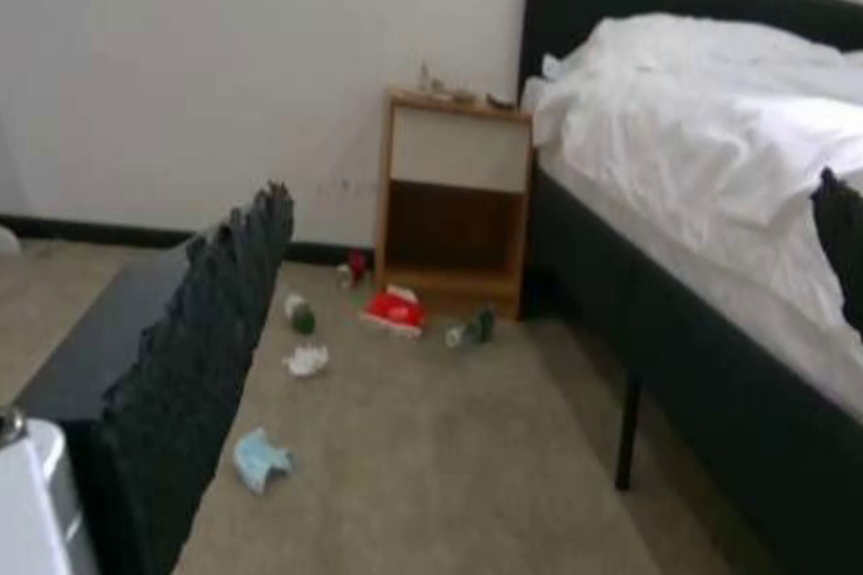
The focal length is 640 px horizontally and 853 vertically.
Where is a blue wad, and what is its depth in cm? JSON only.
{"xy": [262, 459], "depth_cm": 104.1}
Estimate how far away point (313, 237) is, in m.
1.985
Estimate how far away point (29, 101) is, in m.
1.764
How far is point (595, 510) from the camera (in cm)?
110.2
